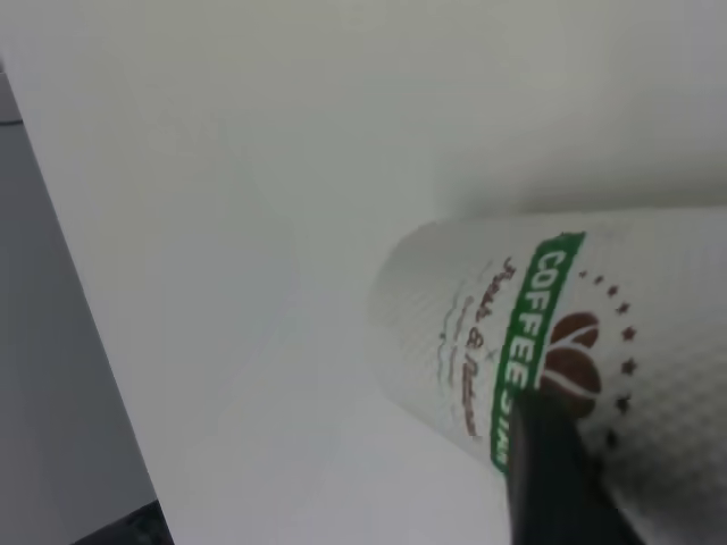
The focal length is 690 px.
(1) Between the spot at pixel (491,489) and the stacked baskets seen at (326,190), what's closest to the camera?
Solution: I can't spot any stacked baskets.
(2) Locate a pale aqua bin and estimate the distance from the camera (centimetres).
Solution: I can't find the pale aqua bin in this picture.
